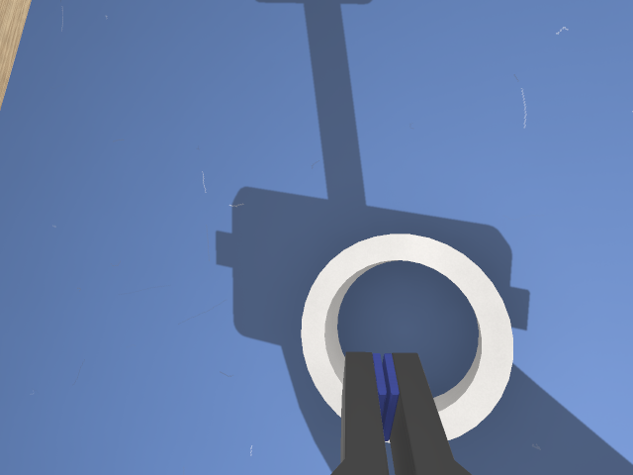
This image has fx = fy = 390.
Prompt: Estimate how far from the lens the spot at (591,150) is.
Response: 19.0 cm

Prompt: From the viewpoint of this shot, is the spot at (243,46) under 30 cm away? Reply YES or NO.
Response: YES

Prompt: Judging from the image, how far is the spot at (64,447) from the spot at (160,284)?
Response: 14.8 cm

